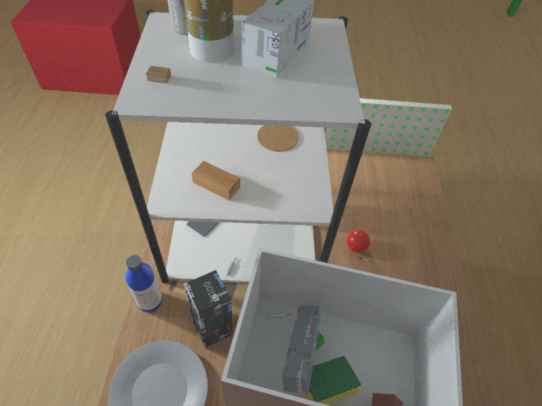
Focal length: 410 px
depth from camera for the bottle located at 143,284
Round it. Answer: 85 cm.
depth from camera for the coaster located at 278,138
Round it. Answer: 95 cm.
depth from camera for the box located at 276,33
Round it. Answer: 61 cm.
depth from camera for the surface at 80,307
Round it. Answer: 162 cm.
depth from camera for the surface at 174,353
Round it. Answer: 88 cm.
